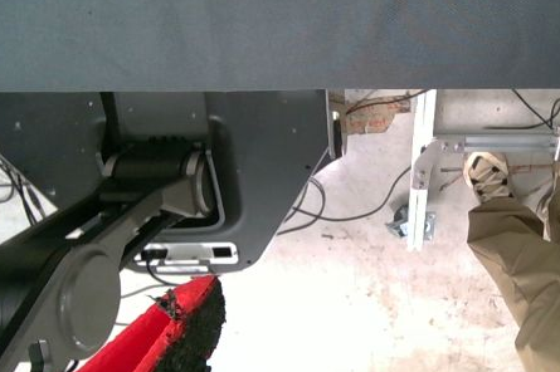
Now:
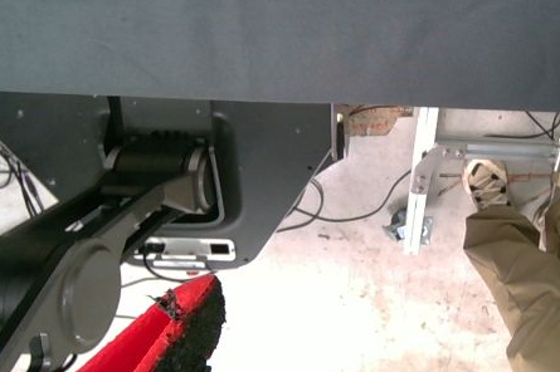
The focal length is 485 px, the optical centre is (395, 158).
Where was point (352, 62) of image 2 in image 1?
[324, 45]
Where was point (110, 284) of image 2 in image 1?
[109, 290]
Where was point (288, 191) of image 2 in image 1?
[288, 191]
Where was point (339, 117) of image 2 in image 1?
[335, 115]
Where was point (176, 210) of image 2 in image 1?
[176, 214]
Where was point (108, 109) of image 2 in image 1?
[104, 117]
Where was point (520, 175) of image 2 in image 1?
[521, 166]
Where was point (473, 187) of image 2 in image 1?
[474, 181]
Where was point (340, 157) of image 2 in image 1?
[338, 155]
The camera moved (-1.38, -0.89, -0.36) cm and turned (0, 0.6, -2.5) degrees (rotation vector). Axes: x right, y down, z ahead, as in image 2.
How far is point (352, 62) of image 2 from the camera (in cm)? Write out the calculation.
In image 1: (324, 45)
Lens distortion: small
Without the rotation = (324, 45) rotated by (0, -0.6, 2.5) degrees = (324, 42)
Disparity in x = 324 - 352 = -28 px
Pixels from centre = 324 - 395 = -71 px
Depth = (focal length * move right - pixels from centre * move ahead) / disparity = (485 * (-1.38) - (-71) * (-0.36)) / (-28) = (-669.3 - 25.56) / (-28) = -694.86 / (-28) = 24.8 cm
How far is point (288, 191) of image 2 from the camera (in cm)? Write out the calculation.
In image 1: (288, 191)
Lens distortion: small
Without the rotation = (288, 191) rotated by (0, -0.6, 2.5) degrees = (281, 186)
Disparity in x = 281 - 288 = -7 px, too small to triangulate
Depth ≈ 102.0 cm
